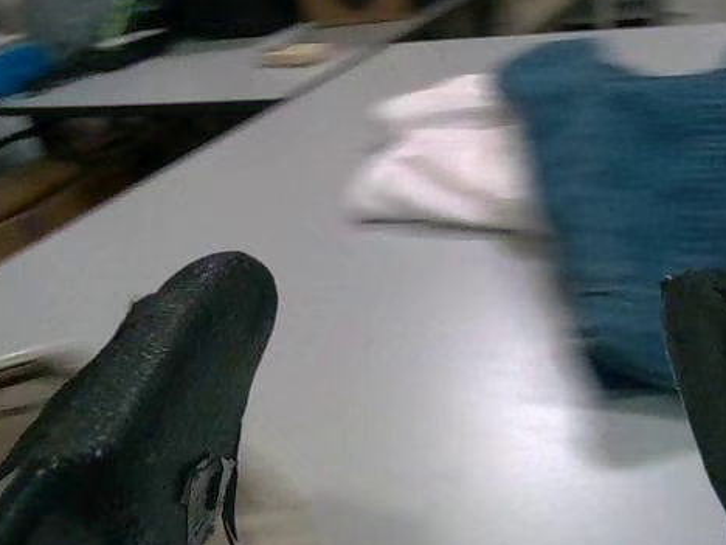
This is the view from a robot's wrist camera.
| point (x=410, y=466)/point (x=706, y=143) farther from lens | Point (x=706, y=143) |
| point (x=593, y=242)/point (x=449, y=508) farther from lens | Point (x=593, y=242) |
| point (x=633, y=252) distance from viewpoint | 260 mm |
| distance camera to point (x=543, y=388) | 265 mm |
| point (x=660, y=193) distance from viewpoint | 284 mm |
